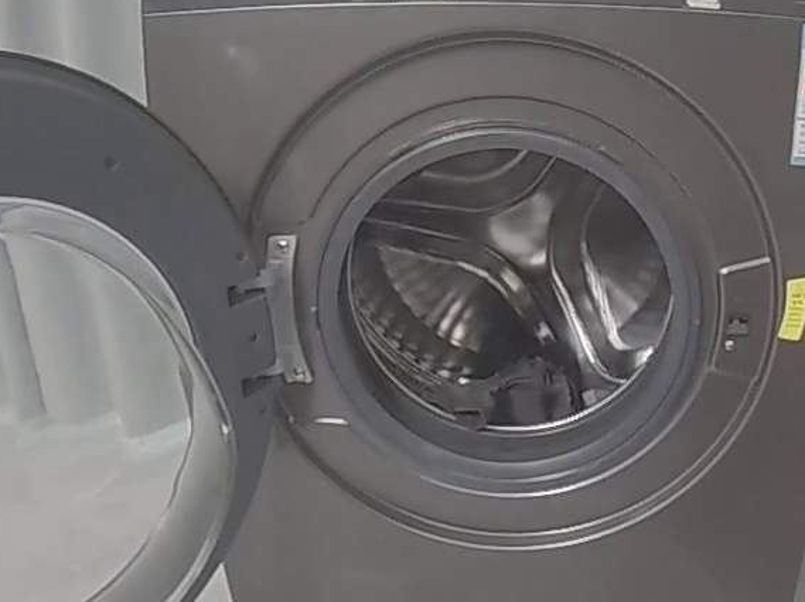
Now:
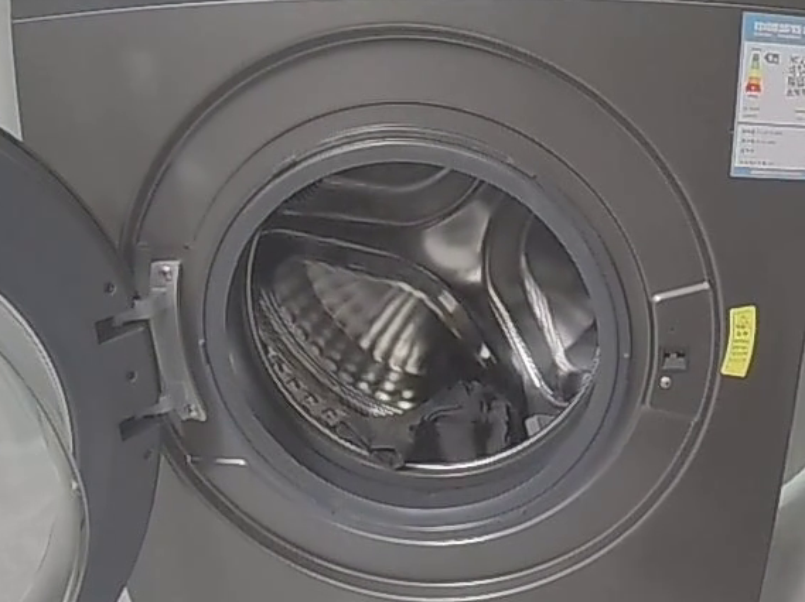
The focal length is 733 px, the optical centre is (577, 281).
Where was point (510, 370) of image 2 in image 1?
[566, 348]
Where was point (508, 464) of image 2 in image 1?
[580, 424]
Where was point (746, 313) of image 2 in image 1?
[801, 284]
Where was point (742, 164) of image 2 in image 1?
[800, 154]
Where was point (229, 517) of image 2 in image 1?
[327, 474]
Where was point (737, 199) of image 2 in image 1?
[796, 185]
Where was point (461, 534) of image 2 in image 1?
[540, 487]
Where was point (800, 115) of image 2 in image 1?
out of view
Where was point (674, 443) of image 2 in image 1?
[734, 400]
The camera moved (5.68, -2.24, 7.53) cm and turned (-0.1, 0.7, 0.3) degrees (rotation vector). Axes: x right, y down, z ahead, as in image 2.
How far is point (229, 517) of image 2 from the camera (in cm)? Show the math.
In image 1: (327, 474)
Lens distortion: too large to triangulate
Depth ≈ 57.7 cm
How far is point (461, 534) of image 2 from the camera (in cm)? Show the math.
In image 1: (540, 487)
Lens distortion: too large to triangulate
Depth ≈ 59.2 cm
